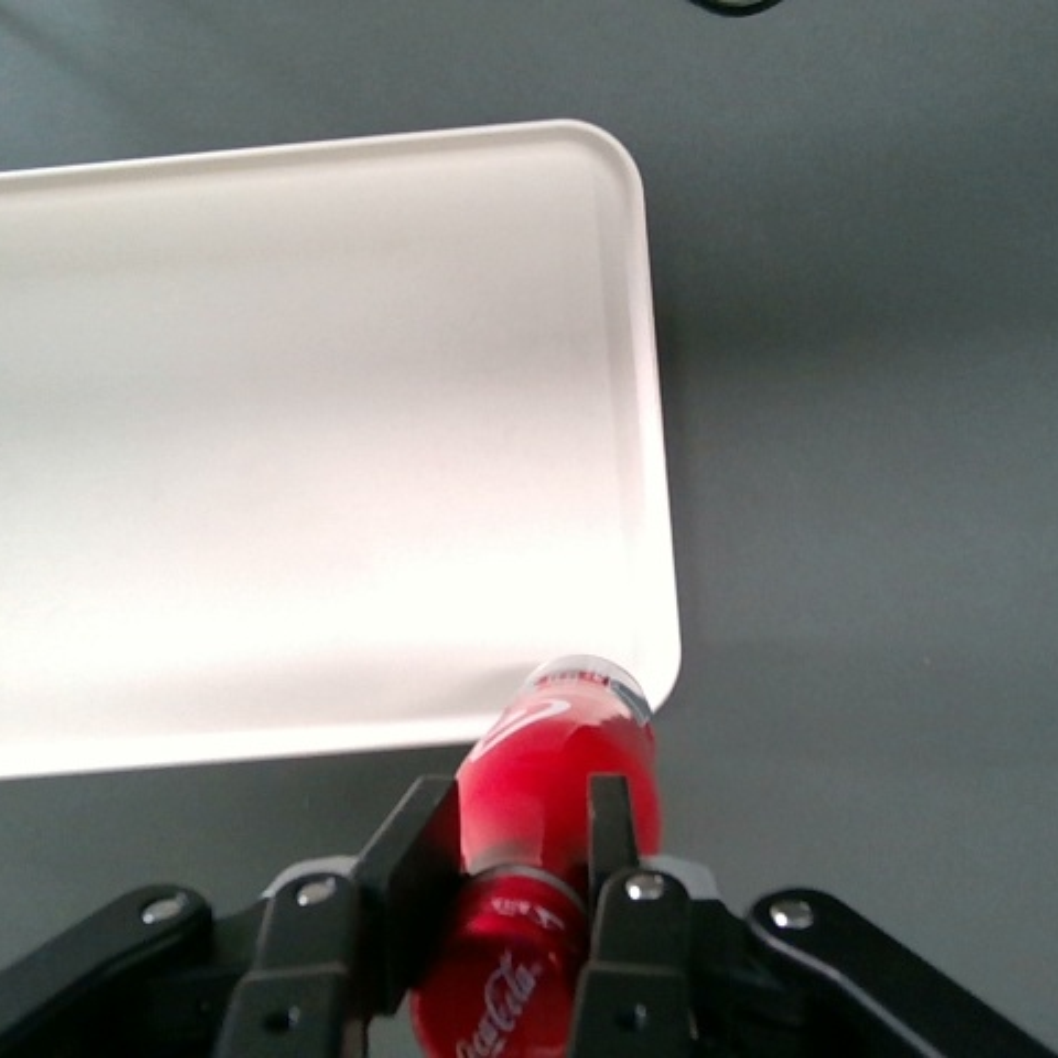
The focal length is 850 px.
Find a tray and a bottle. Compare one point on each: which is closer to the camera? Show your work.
Tray: at (252, 452), depth ≈ 38.2 cm
Bottle: at (492, 992), depth ≈ 12.5 cm
Comparison: 12.5 < 38.2
Closer: bottle
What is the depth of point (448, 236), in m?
0.377
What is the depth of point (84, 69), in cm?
37.7
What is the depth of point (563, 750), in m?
0.176
